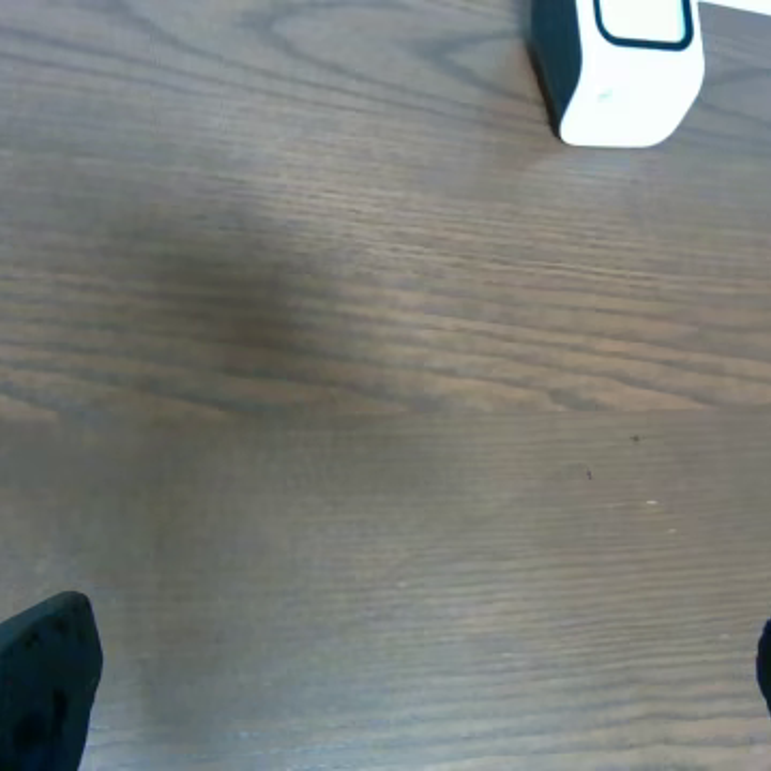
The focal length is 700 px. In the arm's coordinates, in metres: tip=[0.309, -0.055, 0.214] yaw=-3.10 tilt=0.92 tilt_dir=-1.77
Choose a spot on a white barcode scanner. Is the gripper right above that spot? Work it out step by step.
White barcode scanner: pixel (617, 46)
Going straight down, the gripper lands at: (267, 677)
Offset right in the picture ≈ 0.159 m
Offset up in the picture ≈ 0.341 m
Picture right, in the arm's axes = (cos(yaw), sin(yaw)) = (cos(-3.10), sin(-3.10)) = (-0.999, -0.042)
Picture up, in the arm's axes = (-sin(yaw), cos(yaw)) = (0.042, -0.999)
Move = offset right × picture right + offset up × picture up = 0.159 × (-0.999, -0.042) + 0.341 × (0.042, -0.999) = (-0.145, -0.347) m
Goal = tip + move = (0.309, -0.055) + (-0.145, -0.347) = (0.164, -0.402) m
Distance to move = √((-0.145)² + (-0.347)²) = 0.376 m
Lined up (within 0.02 m)? 0.376 ≥ 0.02, so no
